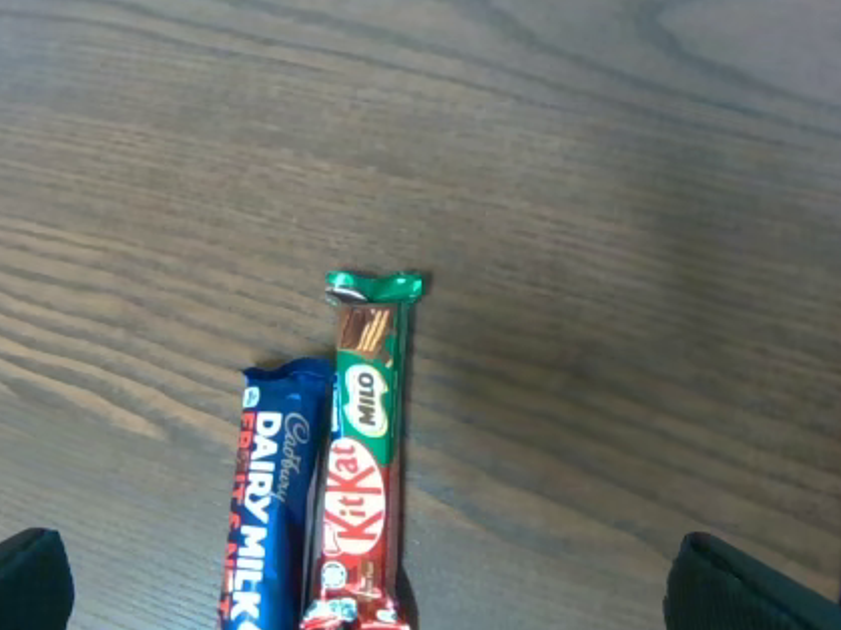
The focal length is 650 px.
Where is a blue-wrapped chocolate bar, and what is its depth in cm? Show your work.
Pixel: (288, 392)
Endpoints: (229, 522), (304, 532)
Apparent size = sqrt((304 - 229)**2 + (532 - 522)**2) = 76 px
Actual size ~ 2.8 cm
Distance = focal length * actual size / apparent size = 650 * 2.8 / 76 = 23.9 cm
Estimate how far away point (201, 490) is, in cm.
26.2
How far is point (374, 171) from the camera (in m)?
0.298
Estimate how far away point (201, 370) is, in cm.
27.8
